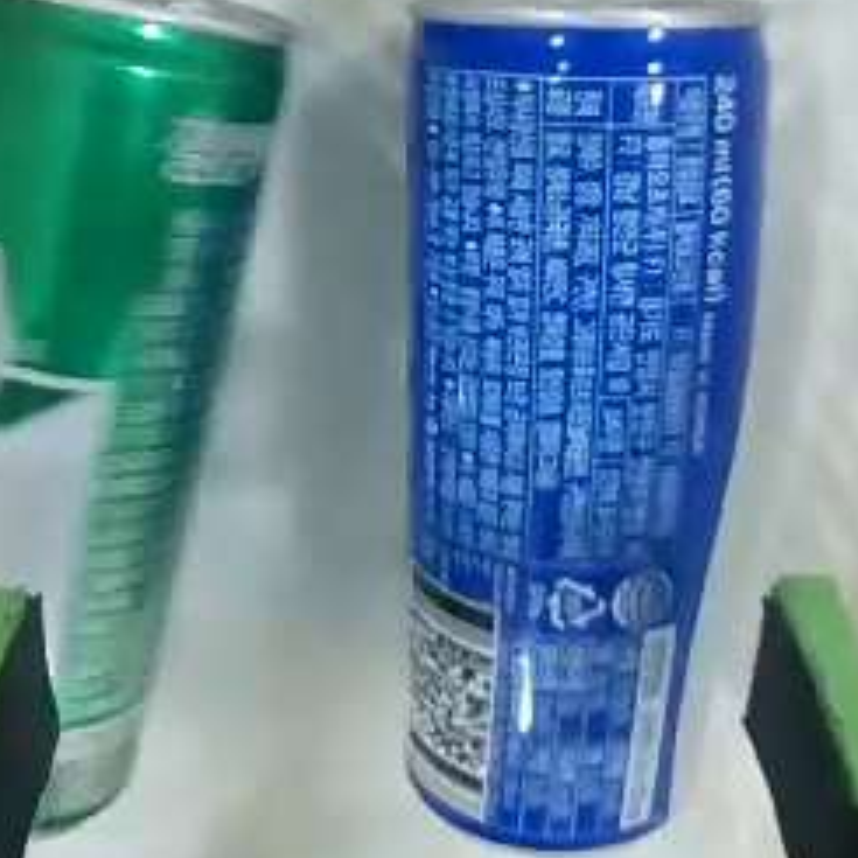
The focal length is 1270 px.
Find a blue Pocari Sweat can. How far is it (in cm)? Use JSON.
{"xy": [586, 141], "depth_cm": 15.2}
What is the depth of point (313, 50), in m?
0.20
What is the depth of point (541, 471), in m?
0.16
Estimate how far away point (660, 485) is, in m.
0.16
